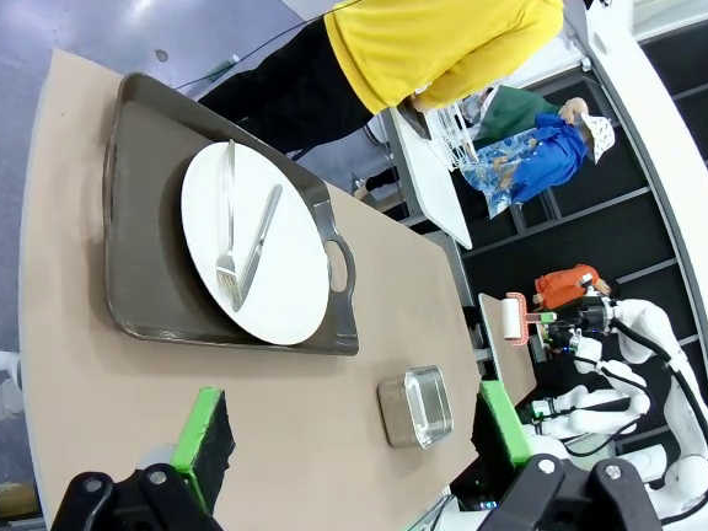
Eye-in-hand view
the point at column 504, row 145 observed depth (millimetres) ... 2073
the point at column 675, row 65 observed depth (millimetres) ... 3348
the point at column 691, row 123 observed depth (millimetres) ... 3295
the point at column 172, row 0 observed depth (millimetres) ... 1964
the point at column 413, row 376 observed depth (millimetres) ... 693
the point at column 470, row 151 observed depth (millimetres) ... 2073
